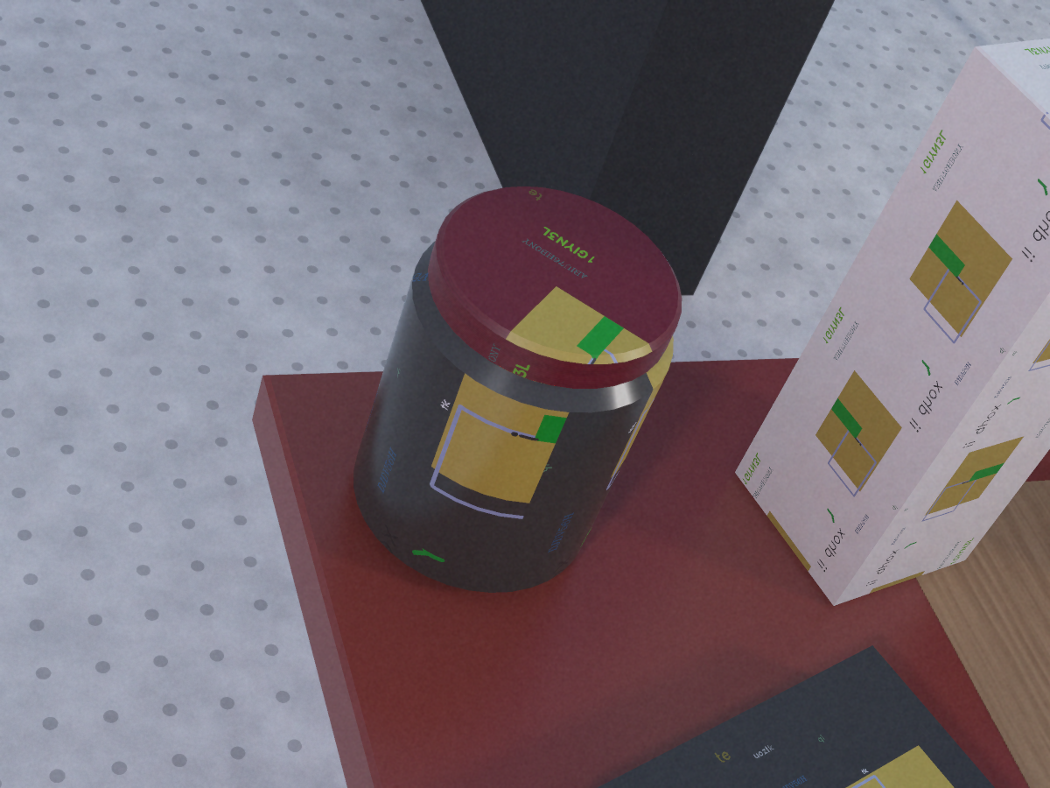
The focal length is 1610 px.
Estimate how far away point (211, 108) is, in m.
1.803
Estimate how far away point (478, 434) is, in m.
0.508
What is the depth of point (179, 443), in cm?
145.9
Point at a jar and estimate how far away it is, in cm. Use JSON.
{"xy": [514, 387], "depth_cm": 49.4}
